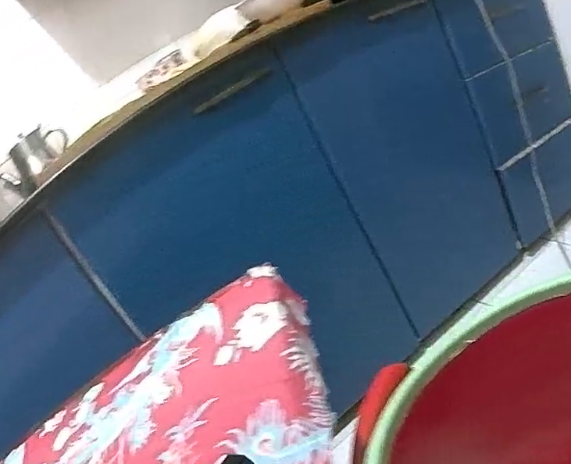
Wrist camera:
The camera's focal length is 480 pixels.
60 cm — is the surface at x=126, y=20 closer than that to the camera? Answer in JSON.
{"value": false}

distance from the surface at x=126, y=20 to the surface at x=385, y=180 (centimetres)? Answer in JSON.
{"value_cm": 84.5}

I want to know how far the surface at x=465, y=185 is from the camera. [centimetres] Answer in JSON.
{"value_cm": 104.6}

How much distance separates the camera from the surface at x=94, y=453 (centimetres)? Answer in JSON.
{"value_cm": 41.8}

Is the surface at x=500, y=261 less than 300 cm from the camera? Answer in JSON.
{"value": true}

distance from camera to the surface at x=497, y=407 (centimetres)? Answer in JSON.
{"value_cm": 33.2}

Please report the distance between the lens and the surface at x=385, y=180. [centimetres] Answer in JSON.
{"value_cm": 96.3}

